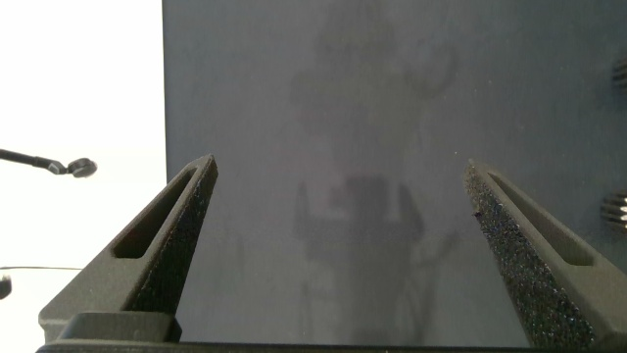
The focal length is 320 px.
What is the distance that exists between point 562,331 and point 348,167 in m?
0.274

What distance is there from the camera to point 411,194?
1.092ft

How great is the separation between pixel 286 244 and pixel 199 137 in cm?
15.8

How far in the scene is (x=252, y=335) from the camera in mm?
365

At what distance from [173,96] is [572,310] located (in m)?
0.392

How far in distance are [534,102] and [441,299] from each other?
0.220 meters

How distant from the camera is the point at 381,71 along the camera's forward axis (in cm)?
33.3

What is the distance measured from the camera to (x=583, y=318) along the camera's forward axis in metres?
0.067

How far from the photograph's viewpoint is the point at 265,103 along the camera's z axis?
0.353 m

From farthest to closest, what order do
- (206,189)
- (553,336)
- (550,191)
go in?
1. (550,191)
2. (206,189)
3. (553,336)

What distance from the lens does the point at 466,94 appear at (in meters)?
0.321

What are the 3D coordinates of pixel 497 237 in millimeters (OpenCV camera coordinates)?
(59, 20, 101)

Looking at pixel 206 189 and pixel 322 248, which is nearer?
pixel 206 189

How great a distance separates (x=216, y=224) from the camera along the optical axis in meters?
0.369

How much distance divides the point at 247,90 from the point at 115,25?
0.189 meters

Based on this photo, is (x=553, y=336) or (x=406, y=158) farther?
(x=406, y=158)

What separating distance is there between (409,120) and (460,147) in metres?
0.059

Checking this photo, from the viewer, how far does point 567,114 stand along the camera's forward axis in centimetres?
30.6

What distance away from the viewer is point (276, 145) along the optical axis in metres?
0.354

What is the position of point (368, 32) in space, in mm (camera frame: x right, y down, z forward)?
(59, -151, 334)

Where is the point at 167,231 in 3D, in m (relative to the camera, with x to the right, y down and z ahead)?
(-0.039, 0.015, 0.083)

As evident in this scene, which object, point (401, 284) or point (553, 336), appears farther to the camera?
point (401, 284)

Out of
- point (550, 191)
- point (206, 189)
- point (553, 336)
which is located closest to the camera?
point (553, 336)
